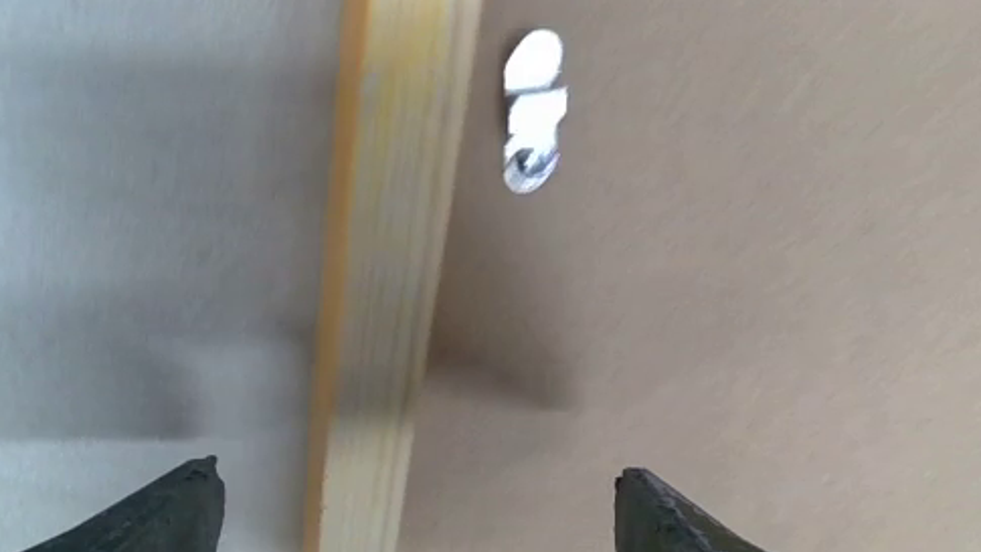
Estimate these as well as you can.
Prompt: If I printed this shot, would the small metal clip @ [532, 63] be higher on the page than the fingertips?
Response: Yep.

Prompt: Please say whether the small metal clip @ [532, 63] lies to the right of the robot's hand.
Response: yep

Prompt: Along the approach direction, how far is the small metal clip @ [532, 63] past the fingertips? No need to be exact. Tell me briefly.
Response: 4 centimeters or so.

